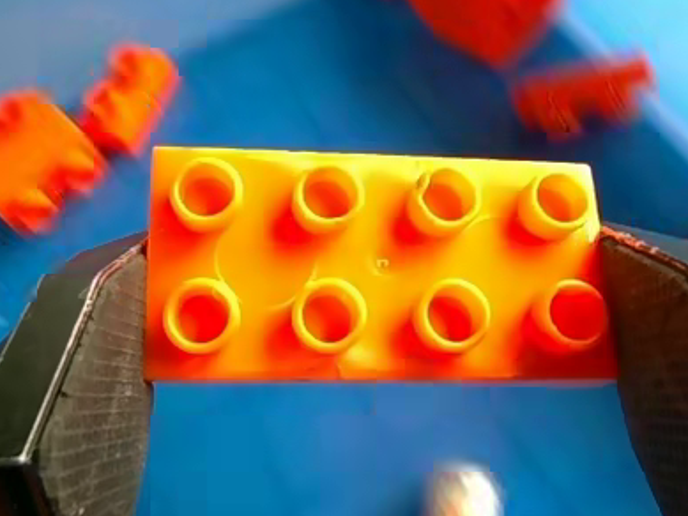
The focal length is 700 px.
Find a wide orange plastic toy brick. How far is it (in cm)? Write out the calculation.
Position in the image: (303, 265)
Opposite edges: (149, 263), (595, 263)
Size in the image = 595 - 149 = 446 px
Real size ≈ 5.9 cm
Distance = focal length × real size / size in the image = 700 × 5.9 / 446 = 9.3 cm
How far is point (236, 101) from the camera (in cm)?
20.4
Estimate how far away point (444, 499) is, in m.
0.140
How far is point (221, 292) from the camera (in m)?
0.088
